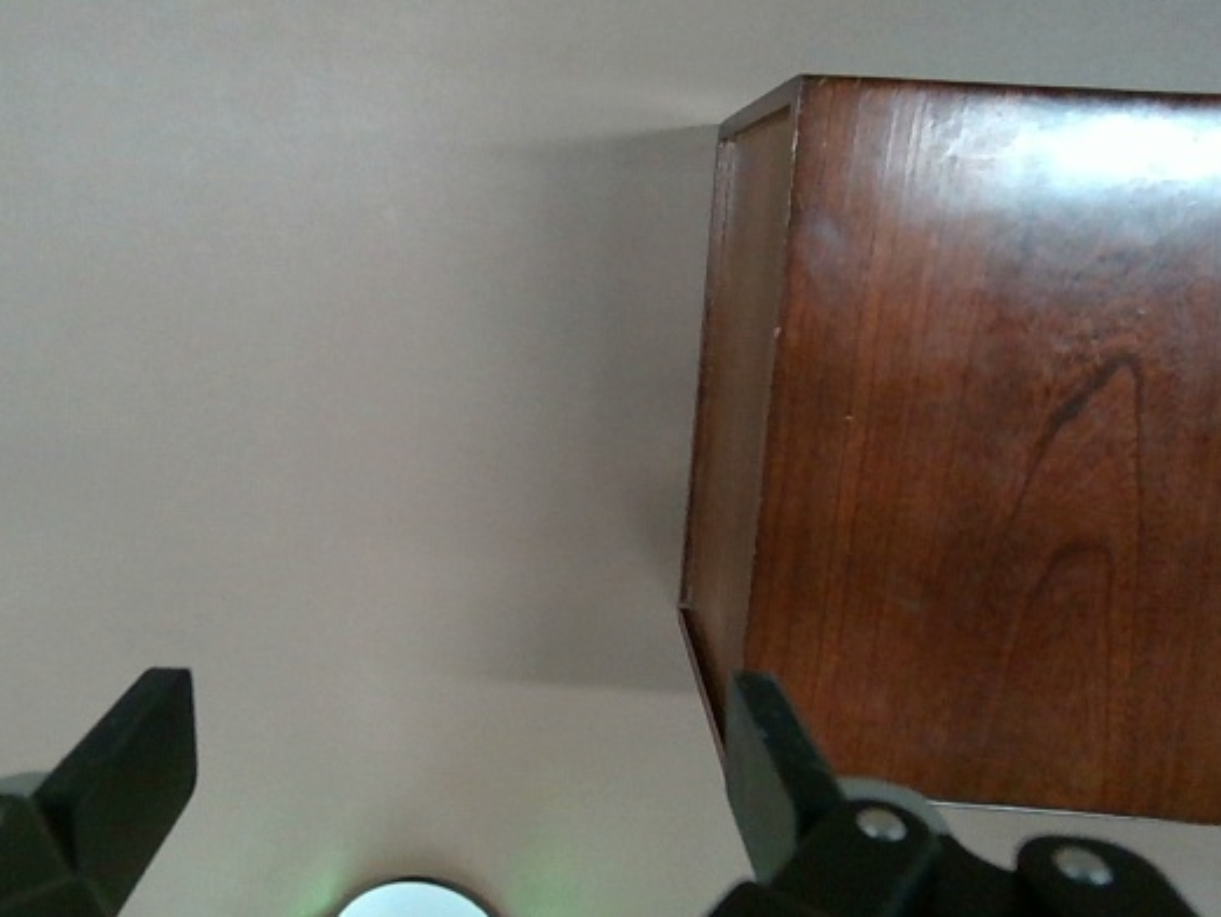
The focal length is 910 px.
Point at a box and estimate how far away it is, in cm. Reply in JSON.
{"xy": [1002, 485], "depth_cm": 41.7}
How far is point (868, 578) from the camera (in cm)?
42.7
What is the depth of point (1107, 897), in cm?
9.1
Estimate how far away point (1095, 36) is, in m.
0.58
